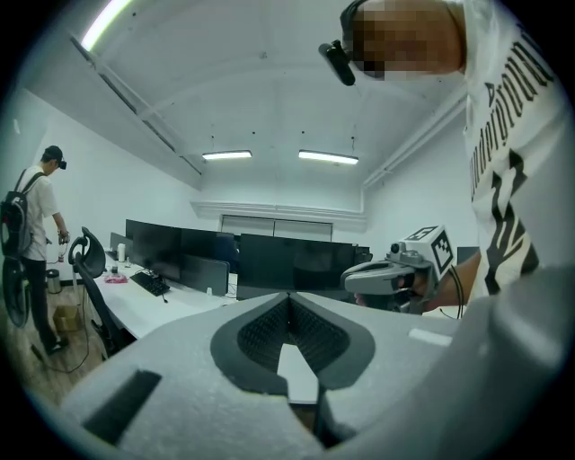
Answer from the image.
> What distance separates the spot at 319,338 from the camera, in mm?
I'd estimate 67 millimeters.
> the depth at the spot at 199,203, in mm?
Approximately 3698 millimeters.
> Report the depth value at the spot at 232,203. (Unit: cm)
Approximately 363 centimeters.
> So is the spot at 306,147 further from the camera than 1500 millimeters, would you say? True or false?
True
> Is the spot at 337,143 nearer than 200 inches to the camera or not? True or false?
True
